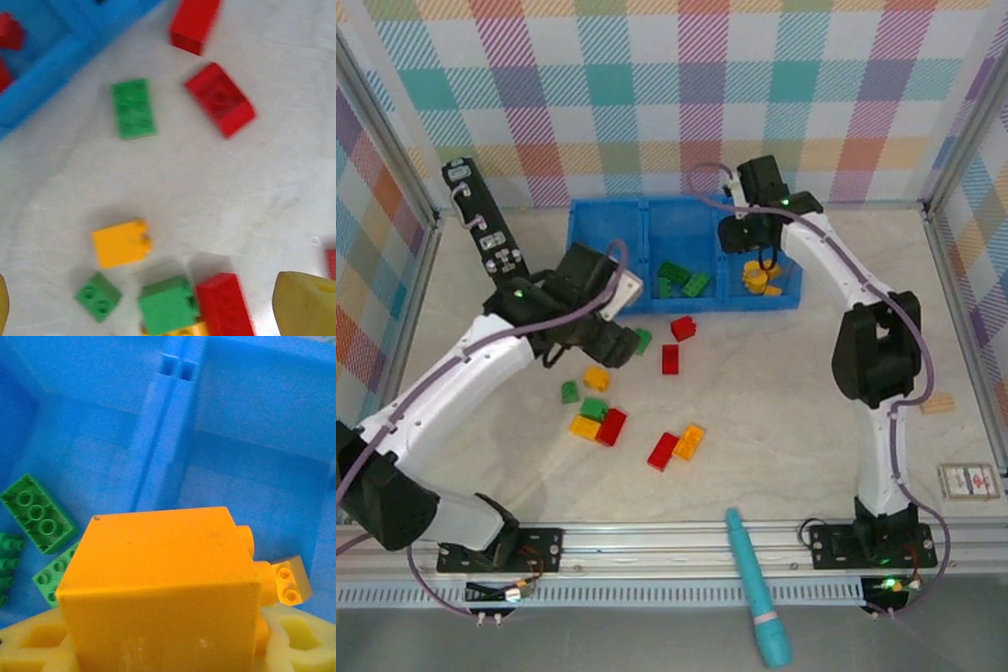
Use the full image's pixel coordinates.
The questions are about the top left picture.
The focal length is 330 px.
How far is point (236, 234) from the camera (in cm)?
28.2
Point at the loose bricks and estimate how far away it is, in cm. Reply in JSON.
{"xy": [133, 109], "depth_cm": 28.2}
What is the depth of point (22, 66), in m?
0.318
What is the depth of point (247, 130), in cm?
28.5
